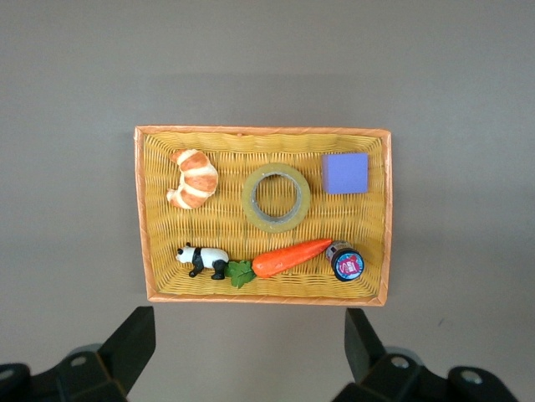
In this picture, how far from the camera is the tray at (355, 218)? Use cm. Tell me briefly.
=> Seen from the camera, the tray at (355, 218) lies at a depth of 56.7 cm.
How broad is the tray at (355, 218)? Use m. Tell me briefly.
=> The estimated width of the tray at (355, 218) is 0.278 m.
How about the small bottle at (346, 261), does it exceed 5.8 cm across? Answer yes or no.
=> no
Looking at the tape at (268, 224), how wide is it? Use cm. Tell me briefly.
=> The tape at (268, 224) measures 10.9 cm across.
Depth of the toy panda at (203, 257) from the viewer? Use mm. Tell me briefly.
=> Seen from the camera, the toy panda at (203, 257) lies at a depth of 551 mm.
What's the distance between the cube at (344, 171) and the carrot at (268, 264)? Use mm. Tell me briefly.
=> Measured in 3D, the distance from the cube at (344, 171) to the carrot at (268, 264) is 198 mm.
